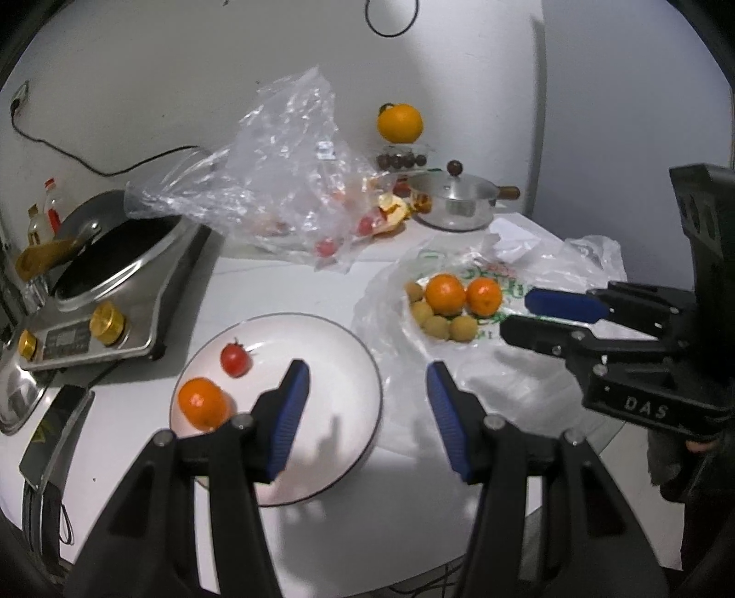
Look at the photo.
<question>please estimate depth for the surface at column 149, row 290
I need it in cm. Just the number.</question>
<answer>23</answer>
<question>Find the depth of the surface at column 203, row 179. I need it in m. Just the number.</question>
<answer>0.39</answer>
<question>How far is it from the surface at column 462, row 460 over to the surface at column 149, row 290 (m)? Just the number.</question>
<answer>0.31</answer>
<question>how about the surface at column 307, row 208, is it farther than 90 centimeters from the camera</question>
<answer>nope</answer>
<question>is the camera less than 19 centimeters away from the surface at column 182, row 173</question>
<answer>nope</answer>
